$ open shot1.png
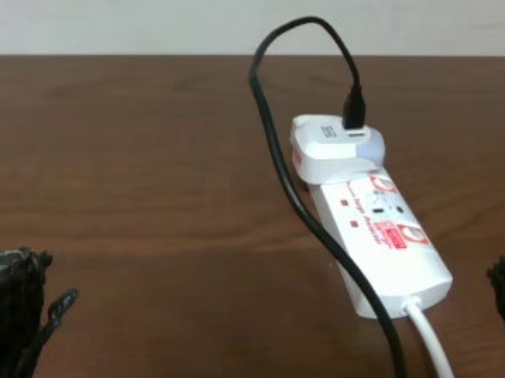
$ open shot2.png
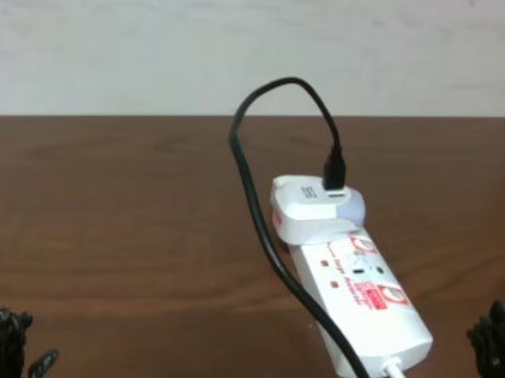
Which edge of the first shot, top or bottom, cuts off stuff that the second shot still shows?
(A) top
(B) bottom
(A)
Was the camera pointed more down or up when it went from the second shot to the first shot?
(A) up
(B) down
(B)
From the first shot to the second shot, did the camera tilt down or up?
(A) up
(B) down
(A)
